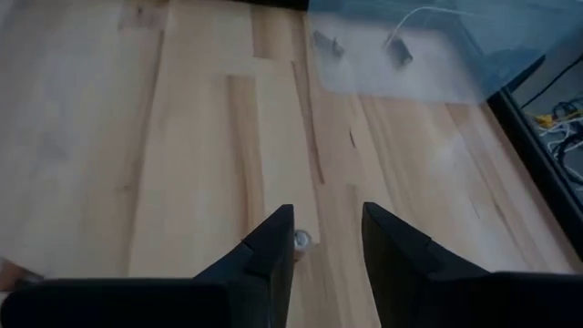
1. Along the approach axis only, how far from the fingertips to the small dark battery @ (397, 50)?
About 23.3 centimeters.
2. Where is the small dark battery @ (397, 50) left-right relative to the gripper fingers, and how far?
9.6 centimeters to the right.
